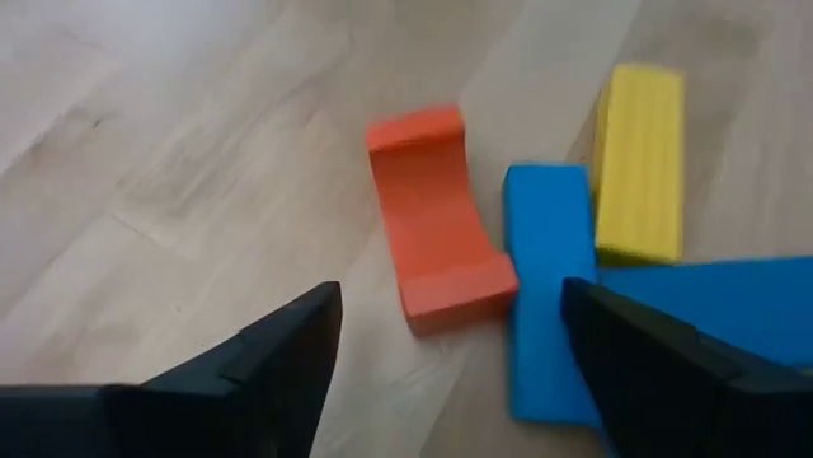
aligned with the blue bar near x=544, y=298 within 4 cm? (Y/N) Y
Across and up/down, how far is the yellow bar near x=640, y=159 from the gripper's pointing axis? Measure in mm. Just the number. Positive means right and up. [64, 33]
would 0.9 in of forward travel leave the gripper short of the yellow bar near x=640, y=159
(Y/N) Y
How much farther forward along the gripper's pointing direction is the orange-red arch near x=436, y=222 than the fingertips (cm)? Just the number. 2.3
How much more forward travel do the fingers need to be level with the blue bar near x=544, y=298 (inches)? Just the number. 0.2
